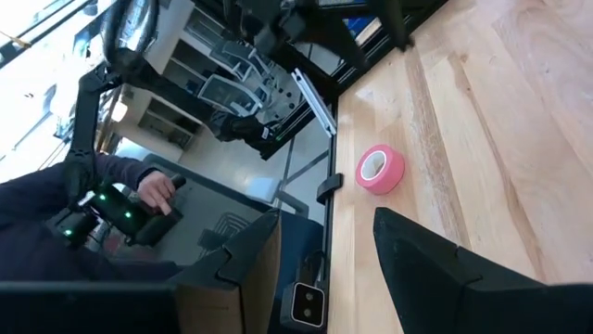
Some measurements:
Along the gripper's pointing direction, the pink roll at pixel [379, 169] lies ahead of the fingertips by 26.3 cm.
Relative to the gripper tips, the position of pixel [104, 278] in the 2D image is lower.
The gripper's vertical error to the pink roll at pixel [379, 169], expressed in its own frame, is 7.9 cm down.
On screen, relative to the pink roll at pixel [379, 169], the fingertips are lower.
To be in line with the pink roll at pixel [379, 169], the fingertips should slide 9.4 cm right.
